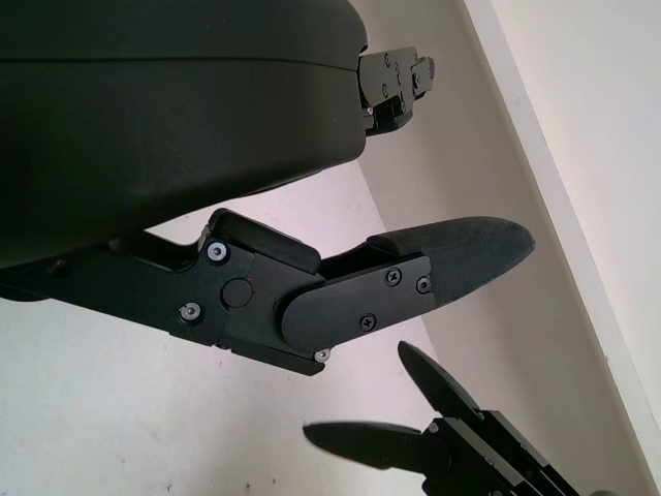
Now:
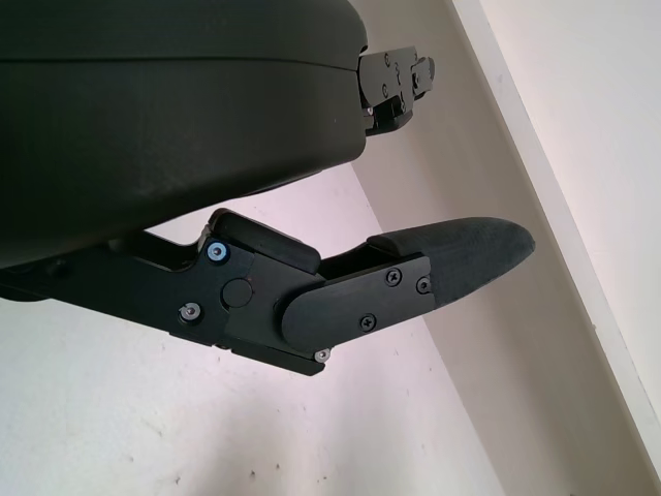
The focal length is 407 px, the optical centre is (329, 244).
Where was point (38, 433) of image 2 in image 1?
[29, 426]
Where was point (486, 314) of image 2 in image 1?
[493, 336]
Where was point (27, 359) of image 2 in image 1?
[24, 349]
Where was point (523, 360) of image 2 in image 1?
[529, 385]
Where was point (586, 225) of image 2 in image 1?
[598, 249]
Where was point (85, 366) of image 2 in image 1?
[82, 361]
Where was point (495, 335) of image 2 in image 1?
[501, 357]
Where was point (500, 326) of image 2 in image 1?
[507, 348]
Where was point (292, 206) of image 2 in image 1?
[301, 215]
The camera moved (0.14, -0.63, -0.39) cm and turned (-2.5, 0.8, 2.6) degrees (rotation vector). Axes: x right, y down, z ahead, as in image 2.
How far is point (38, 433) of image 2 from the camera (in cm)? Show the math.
Same point in image 1: (29, 426)
Lens distortion: small
Without the rotation = (29, 426) rotated by (2.5, -0.8, -2.6) degrees = (34, 420)
Shift in y = 420 - 433 = -13 px
Pixels from centre = 420 - 244 = 176 px
Depth = (focal length * move down - pixels from centre * move ahead) / shift = (407 * (-0.63) - 176 * (-0.39)) / (-13) = (-256.41 - (-68.64)) / (-13) = -187.77 / (-13) = 14.4 cm
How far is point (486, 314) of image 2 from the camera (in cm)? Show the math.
Same point in image 1: (493, 336)
Lens distortion: small
Without the rotation = (493, 336) rotated by (2.5, -0.8, -2.6) degrees = (489, 310)
Shift in y = 310 - 314 = -4 px, too small to triangulate
Depth by eye ≈ 48.4 cm
